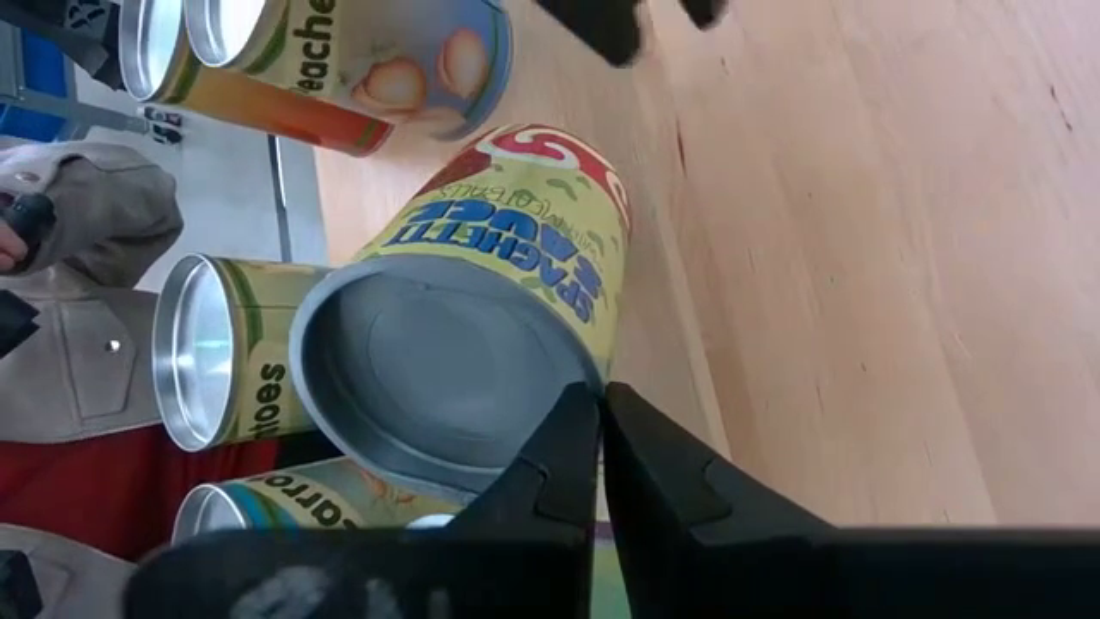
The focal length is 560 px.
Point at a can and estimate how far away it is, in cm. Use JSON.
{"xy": [406, 61], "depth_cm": 19.9}
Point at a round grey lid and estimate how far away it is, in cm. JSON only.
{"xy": [193, 325], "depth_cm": 19.1}
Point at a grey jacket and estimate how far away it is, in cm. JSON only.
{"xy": [74, 375], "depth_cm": 59.2}
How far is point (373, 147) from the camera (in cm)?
28.1
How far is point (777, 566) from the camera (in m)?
0.04
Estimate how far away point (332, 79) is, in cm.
19.2
